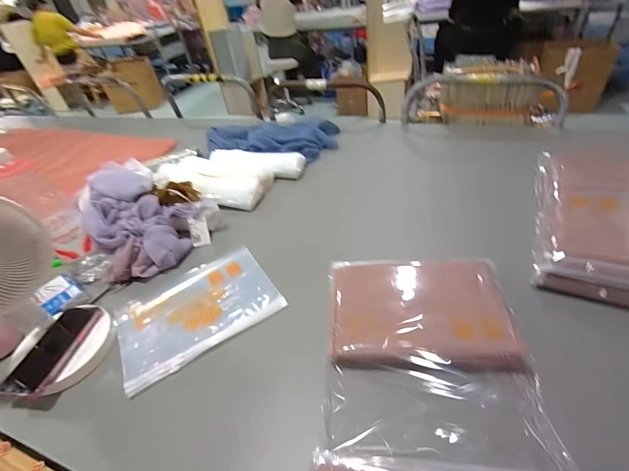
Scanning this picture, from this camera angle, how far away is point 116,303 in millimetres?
671

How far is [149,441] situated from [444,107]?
1268mm

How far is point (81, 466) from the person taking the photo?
0.448 meters

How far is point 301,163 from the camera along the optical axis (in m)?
0.966

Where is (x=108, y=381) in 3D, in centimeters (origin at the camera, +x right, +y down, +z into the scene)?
(-34.6, 24.6, 54.0)

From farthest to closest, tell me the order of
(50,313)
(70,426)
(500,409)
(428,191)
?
(428,191), (50,313), (70,426), (500,409)

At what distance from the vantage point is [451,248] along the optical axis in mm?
716

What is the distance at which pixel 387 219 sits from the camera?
2.800 ft

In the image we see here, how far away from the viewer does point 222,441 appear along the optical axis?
49.7 cm

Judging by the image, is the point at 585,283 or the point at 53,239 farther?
the point at 53,239

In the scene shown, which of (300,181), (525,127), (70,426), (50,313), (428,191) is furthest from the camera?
(525,127)

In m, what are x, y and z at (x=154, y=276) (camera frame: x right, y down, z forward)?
(-0.362, 0.093, 0.725)

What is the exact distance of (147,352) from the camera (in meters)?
0.577

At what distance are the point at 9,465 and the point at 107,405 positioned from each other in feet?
0.488

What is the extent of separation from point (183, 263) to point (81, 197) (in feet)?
1.065

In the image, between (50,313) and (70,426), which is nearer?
(70,426)

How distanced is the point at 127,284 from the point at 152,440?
0.350 metres

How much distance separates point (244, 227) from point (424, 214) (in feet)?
1.534

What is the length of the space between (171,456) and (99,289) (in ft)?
1.327

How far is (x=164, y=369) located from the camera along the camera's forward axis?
543mm

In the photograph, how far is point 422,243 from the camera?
761 millimetres

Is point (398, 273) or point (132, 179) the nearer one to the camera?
point (398, 273)

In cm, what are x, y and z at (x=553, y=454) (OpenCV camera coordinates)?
(29.1, 26.7, 39.1)
